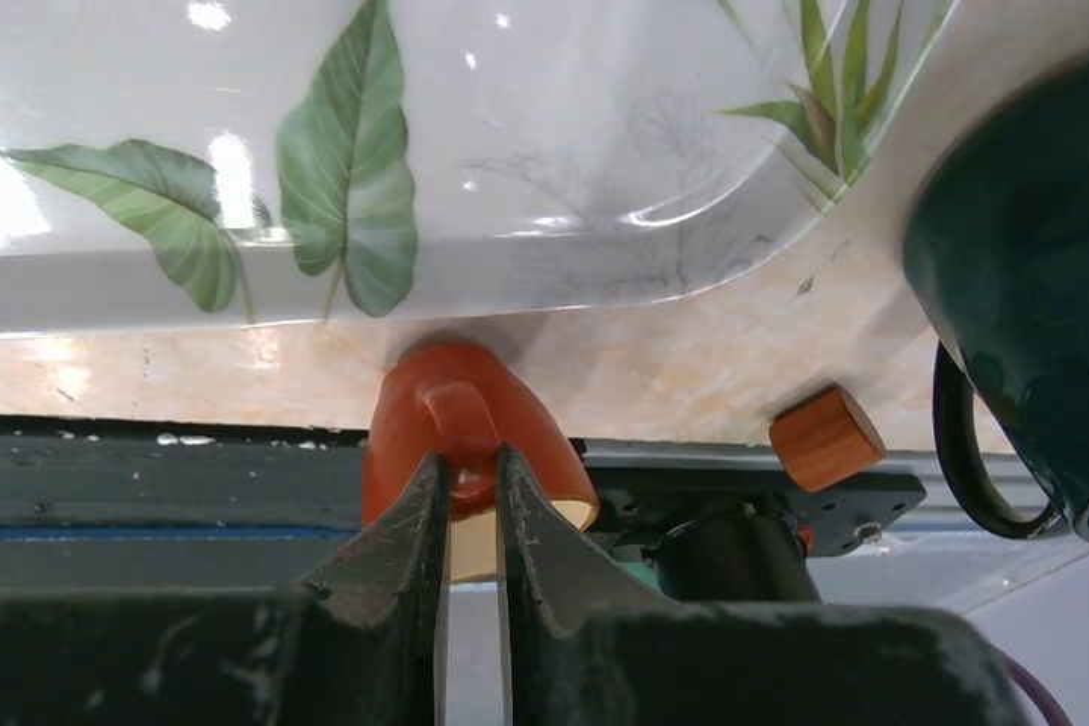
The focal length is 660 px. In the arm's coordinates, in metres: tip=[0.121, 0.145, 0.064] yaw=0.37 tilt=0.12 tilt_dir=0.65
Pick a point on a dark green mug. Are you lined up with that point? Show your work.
Dark green mug: at (1048, 273)
Where the gripper would land: (471, 407)
Error right in the picture: about 0.126 m
Error up in the picture: about 0.036 m
Picture right, in the arm's axes = (cos(yaw), sin(yaw)) = (cos(0.37), sin(0.37)) = (0.932, 0.362)
Picture up, in the arm's axes = (-sin(yaw), cos(yaw)) = (-0.362, 0.932)
Move = error right * picture right + error up * picture up = 0.126 * (0.932, 0.362) + 0.036 * (-0.362, 0.932) = (0.104, 0.079) m
Goal = tip + move = (0.121, 0.145) + (0.104, 0.079) = (0.225, 0.224) m
Length of the move = sqrt(0.104^2 + 0.079^2) = 0.131 m
Lined up (within 0.02 m)? 0.131 >= 0.02, so no
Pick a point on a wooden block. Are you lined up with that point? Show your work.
Wooden block: at (825, 436)
Where the gripper would land: (471, 407)
Error right in the picture: about 0.128 m
Error up in the picture: about -0.065 m
Picture right, in the arm's axes = (cos(yaw), sin(yaw)) = (cos(0.37), sin(0.37)) = (0.932, 0.362)
Picture up, in the arm's axes = (-sin(yaw), cos(yaw)) = (-0.362, 0.932)
Move = error right * picture right + error up * picture up = 0.128 * (0.932, 0.362) + (-0.065) * (-0.362, 0.932) = (0.143, -0.014) m
Goal = tip + move = (0.121, 0.145) + (0.143, -0.014) = (0.264, 0.131) m
Length of the move = sqrt(0.143^2 + (-0.014)^2) = 0.144 m
Lined up (within 0.02 m)? 0.144 >= 0.02, so no
